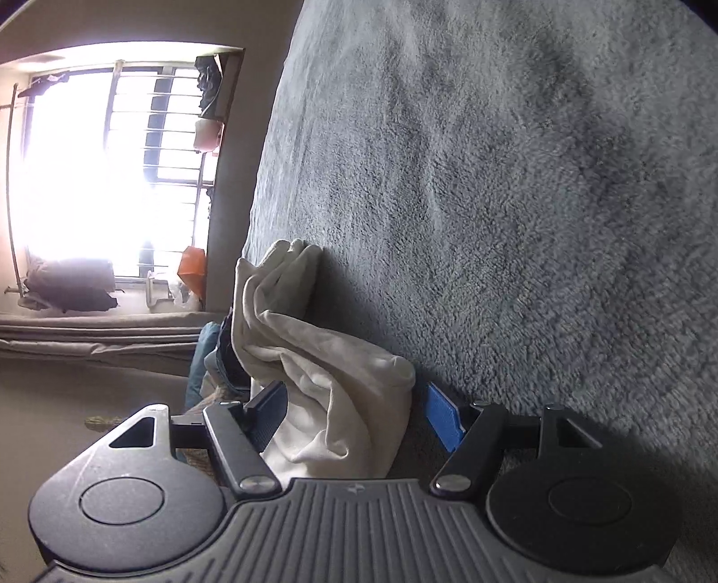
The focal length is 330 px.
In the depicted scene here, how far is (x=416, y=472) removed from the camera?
14.1cm

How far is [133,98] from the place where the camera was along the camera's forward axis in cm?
146.9

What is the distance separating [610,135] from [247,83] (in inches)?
61.54

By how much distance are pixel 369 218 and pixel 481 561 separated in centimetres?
19.5

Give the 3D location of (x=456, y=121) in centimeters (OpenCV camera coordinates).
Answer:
(4.6, -8.5, 13.0)

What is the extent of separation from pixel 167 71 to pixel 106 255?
125.8 cm

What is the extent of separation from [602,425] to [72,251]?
2.54 metres

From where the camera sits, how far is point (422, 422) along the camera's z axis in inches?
5.44

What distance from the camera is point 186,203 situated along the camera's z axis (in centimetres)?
201.4

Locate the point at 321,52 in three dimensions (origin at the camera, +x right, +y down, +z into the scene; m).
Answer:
(-0.044, -0.332, 0.336)

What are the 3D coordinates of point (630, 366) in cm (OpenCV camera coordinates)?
(7.4, 1.5, 6.6)

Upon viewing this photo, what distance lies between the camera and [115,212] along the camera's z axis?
1846 mm

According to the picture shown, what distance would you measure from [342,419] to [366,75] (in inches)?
9.51

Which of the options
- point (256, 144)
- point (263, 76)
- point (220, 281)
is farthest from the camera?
point (220, 281)

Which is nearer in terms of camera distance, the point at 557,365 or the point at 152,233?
the point at 557,365

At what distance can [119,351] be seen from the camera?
1431mm

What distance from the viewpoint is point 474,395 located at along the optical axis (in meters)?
0.12

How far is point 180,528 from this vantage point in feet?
0.14

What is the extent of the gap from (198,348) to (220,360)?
43.8 cm

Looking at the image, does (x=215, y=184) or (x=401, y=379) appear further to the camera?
(x=215, y=184)

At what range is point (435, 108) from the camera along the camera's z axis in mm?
142

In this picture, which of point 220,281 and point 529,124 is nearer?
point 529,124

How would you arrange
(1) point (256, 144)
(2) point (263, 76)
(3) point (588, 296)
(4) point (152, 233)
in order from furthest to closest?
(4) point (152, 233) → (1) point (256, 144) → (2) point (263, 76) → (3) point (588, 296)
